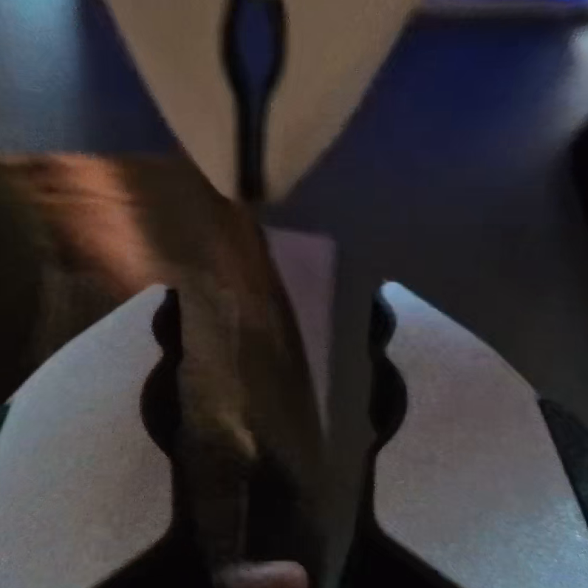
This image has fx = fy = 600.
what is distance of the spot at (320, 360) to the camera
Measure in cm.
approx. 19.3cm

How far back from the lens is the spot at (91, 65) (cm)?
approx. 23.3cm

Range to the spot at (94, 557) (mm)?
approx. 67mm

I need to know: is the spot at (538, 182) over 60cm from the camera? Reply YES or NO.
NO

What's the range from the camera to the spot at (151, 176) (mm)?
approx. 213mm

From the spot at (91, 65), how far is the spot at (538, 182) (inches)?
approx. 7.3in

